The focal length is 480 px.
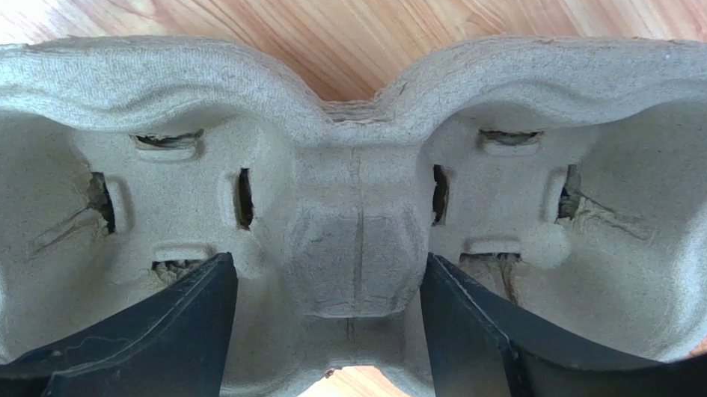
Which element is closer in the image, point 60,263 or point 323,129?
point 323,129

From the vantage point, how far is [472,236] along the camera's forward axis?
0.530ft

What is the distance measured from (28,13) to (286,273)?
4.89 inches

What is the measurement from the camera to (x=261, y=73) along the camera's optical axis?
10.1 centimetres

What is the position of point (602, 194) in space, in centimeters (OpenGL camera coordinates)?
(7.5, 0.1, -15.0)

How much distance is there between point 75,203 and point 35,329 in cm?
3.8

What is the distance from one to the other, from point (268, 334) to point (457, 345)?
5.6 centimetres

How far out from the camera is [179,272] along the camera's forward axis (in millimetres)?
155

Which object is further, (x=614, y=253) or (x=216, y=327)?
(x=614, y=253)

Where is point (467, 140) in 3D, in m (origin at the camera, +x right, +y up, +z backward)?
(0.034, 0.017, -0.146)

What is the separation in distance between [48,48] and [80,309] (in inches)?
3.15

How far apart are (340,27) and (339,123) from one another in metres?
0.071

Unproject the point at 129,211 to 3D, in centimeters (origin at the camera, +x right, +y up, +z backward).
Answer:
(-7.3, -0.4, -15.2)

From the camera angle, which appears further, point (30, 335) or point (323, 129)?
point (30, 335)

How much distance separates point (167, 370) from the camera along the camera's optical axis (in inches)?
3.42

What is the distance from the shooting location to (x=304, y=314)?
124 millimetres

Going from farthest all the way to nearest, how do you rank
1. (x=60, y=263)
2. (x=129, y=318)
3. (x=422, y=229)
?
1. (x=60, y=263)
2. (x=422, y=229)
3. (x=129, y=318)

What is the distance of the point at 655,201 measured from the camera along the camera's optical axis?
5.30 inches

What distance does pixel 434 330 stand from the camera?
0.125m

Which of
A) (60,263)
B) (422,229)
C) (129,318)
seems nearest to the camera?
(129,318)

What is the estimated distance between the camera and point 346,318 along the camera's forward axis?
0.129 metres

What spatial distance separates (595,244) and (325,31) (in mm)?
110

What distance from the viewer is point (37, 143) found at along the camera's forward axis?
0.128 meters
